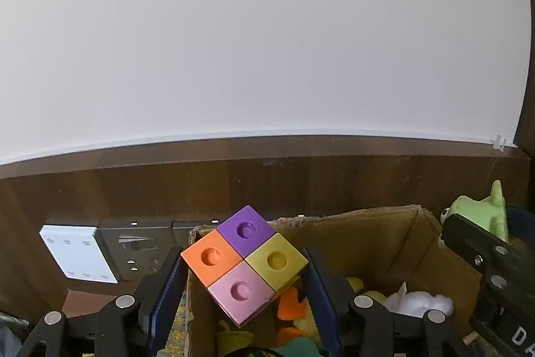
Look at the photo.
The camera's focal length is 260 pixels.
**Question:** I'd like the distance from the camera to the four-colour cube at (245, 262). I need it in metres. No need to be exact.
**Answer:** 0.11

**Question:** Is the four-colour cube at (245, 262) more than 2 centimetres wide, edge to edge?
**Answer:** yes

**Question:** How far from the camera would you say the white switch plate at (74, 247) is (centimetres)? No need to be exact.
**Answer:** 25

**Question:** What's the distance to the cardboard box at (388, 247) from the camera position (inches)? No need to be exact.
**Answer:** 10

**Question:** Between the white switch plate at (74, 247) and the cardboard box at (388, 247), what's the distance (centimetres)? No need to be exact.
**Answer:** 36

